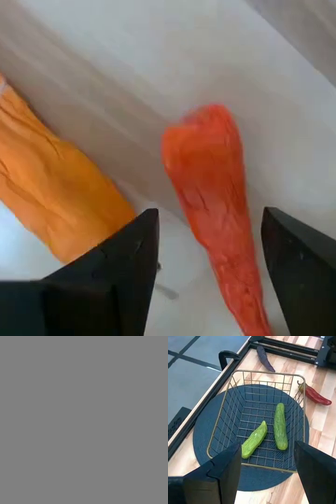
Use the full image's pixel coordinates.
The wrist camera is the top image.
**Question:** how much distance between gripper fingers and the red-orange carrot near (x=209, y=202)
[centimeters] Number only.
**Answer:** 1.4

